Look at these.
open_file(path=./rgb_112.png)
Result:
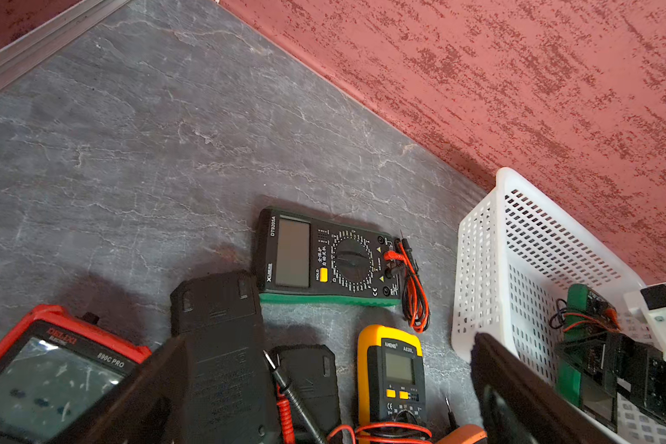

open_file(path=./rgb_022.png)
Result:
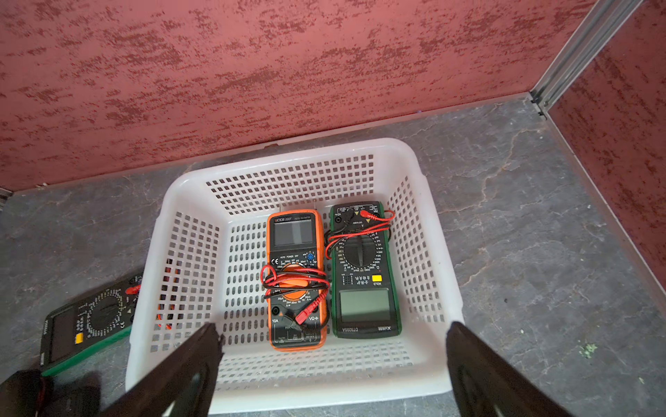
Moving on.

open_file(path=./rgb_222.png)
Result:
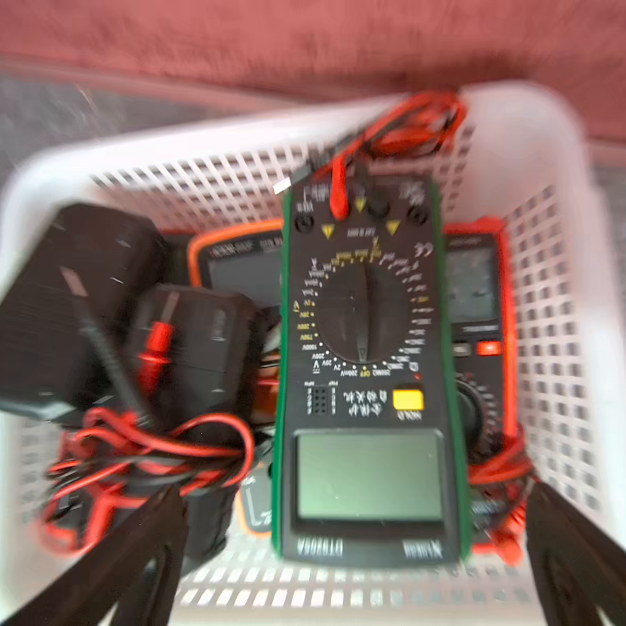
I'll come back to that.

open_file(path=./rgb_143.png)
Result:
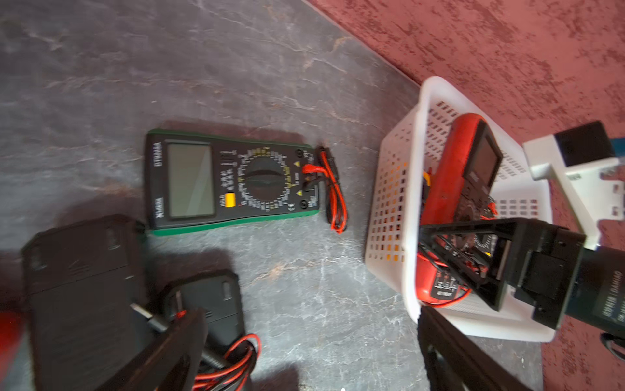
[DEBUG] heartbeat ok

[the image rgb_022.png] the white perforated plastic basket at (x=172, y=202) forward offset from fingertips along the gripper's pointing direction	0.233 m.
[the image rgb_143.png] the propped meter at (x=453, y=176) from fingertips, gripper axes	Right by 0.144 m, up by 0.003 m and forward by 0.143 m.
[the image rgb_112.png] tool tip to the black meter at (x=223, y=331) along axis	0.084 m.
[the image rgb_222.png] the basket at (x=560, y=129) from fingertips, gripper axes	Right by 0.110 m, up by 0.083 m and forward by 0.145 m.
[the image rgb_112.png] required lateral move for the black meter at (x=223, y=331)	Left.
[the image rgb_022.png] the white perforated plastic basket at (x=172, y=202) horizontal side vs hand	Left.
